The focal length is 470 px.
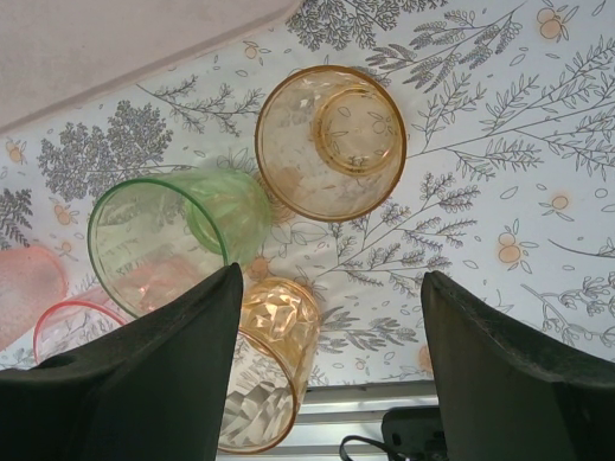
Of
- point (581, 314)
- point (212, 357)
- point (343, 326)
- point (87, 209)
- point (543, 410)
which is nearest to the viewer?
point (543, 410)

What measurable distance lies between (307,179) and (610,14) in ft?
0.600

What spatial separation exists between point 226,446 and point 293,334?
76 millimetres

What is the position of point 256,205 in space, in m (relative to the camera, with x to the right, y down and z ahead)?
(-0.031, -0.016, 0.290)

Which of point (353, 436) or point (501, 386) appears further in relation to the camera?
point (353, 436)

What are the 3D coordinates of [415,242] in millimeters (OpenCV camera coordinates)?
(70, 8, 298)

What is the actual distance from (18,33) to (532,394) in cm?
39.2

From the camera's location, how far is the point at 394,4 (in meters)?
0.260

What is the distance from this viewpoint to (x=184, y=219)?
1.115 feet

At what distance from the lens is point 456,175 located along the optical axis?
0.913 feet

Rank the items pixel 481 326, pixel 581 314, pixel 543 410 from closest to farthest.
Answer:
pixel 543 410
pixel 481 326
pixel 581 314

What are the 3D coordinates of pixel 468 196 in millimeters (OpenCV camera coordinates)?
(99, -21, 280)

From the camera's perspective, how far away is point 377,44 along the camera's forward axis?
0.269 metres

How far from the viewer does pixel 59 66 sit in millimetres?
332

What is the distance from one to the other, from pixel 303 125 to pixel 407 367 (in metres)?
0.183

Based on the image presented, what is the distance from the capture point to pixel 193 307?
10.9cm

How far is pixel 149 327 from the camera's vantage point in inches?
3.81

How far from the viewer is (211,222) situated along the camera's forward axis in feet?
0.762

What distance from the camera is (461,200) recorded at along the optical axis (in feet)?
0.925

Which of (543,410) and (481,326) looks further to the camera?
(481,326)

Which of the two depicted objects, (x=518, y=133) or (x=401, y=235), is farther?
(x=401, y=235)

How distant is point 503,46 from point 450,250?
0.124 meters

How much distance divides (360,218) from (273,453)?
21.7 centimetres
